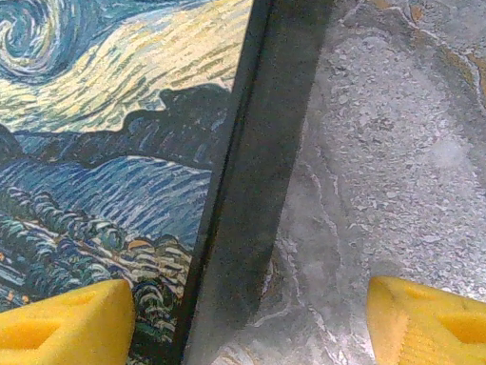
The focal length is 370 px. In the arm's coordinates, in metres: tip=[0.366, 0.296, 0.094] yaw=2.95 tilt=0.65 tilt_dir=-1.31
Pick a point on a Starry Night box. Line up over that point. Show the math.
Starry Night box: pixel (127, 67)
Where the gripper would land: (304, 254)
Error right in the image ≈ -0.030 m
Error up in the image ≈ 0.058 m
Image right, in the arm's axes = (cos(yaw), sin(yaw)) = (cos(2.95), sin(2.95)) = (-0.982, 0.190)
Image up, in the arm's axes = (-sin(yaw), cos(yaw)) = (-0.190, -0.982)
Move = error right × image right + error up × image up = -0.030 × (-0.982, 0.190) + 0.058 × (-0.190, -0.982) = (0.018, -0.063) m
Goal = tip + move = (0.366, 0.296) + (0.018, -0.063) = (0.384, 0.233) m
Length of the move = √(0.018² + (-0.063)²) = 0.066 m
Already lined up (within 0.02 m)? 0.066 ≥ 0.02, so no
